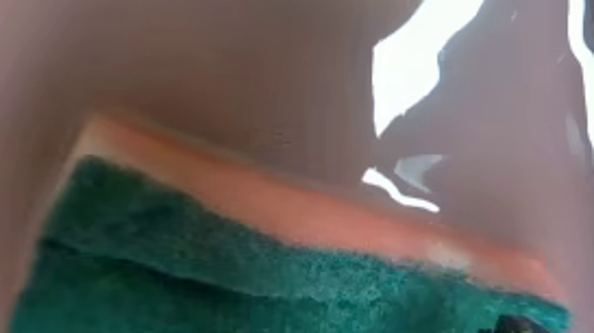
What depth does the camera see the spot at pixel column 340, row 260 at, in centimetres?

Somewhere near 12.3 centimetres.

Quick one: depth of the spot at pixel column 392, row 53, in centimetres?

I'd estimate 13.8 centimetres.

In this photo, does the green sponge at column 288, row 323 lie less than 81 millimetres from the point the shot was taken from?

no

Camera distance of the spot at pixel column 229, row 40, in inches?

That's 5.5 inches.

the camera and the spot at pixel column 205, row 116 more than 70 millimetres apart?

yes

